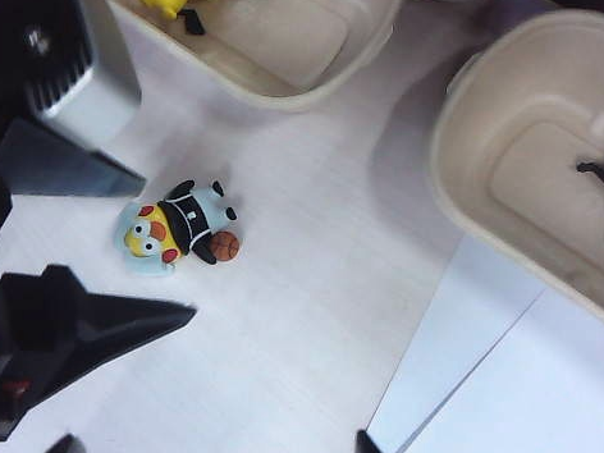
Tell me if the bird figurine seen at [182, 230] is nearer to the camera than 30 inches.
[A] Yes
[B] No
A
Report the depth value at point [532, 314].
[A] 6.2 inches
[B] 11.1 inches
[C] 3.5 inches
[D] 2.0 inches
B
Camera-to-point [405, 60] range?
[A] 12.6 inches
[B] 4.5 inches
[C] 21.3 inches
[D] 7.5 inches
A
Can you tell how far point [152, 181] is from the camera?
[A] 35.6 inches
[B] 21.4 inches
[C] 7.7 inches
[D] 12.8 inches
D
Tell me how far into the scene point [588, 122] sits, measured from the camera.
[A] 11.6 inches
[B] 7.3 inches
A
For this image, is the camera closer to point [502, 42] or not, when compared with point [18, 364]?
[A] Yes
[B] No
B
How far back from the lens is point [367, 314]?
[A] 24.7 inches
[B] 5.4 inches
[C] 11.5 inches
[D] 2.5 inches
C
